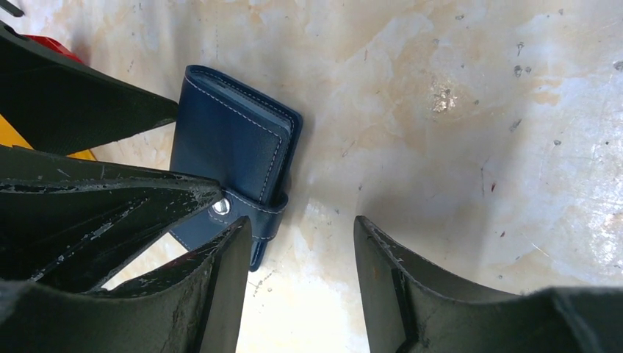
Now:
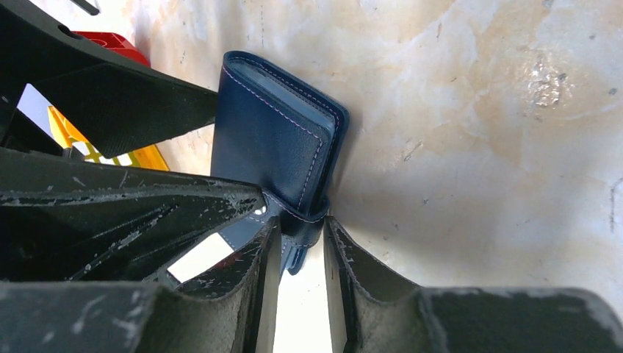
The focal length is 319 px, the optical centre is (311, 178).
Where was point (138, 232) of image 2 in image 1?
[110, 224]
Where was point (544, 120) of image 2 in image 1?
[438, 122]
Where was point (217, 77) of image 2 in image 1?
[173, 86]
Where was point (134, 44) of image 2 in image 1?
[71, 50]
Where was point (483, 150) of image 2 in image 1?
[400, 145]
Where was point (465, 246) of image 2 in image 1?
[391, 221]
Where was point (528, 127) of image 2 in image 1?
[429, 127]
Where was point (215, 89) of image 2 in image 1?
[169, 96]
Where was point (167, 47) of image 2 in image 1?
[112, 55]
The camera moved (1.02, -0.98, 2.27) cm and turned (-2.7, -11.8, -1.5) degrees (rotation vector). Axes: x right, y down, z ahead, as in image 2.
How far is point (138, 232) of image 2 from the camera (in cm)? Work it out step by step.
In image 1: (110, 224)
Lens distortion: small
Corrected for the turn = (110, 224) rotated by (2.7, 11.8, 1.5) degrees = (192, 201)
Parallax in x = 192 − 138 = 54 px
Pixels from centre = 192 − 311 = -119 px
Depth = (focal length × move right − pixels from centre × move ahead) / parallax = (319 × 1.02 − (-119) × 2.27) / 54 = (325.38 − (-270.13)) / 54 = 595.51 / 54 = 11.0 cm
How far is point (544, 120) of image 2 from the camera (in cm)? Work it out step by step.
In image 1: (438, 122)
Lens distortion: small
Corrected for the turn = (438, 122) rotated by (2.7, 11.8, 1.5) degrees = (526, 104)
Parallax in x = 526 − 544 = -18 px
Pixels from centre = 526 − 311 = 215 px
Depth = (focal length × move right − pixels from centre × move ahead) / parallax = (319 × 1.02 − 215 × 2.27) / (-18) = (325.38 − 488.05) / (-18) = -162.67 / (-18) = 9.0 cm
